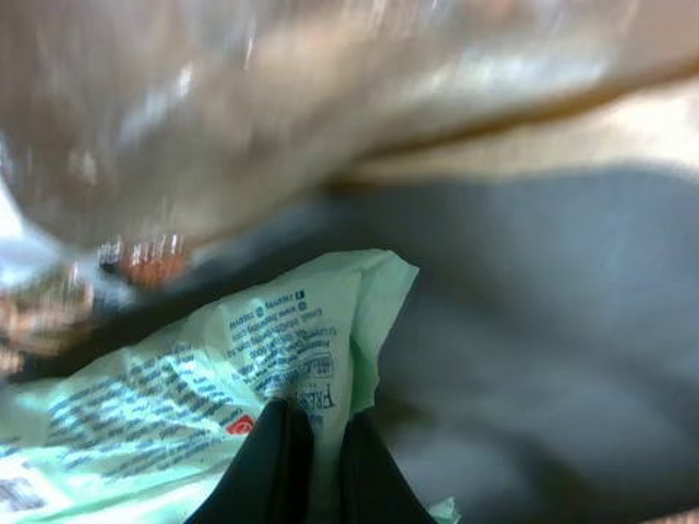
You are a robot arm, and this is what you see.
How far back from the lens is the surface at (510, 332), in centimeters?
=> 10.4
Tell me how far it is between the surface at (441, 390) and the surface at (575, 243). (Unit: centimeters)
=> 4.3
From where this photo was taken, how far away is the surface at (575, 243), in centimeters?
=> 9.5
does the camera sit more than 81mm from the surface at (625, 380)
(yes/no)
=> yes
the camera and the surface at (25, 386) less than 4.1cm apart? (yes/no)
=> no
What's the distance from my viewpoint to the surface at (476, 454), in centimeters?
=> 11.8
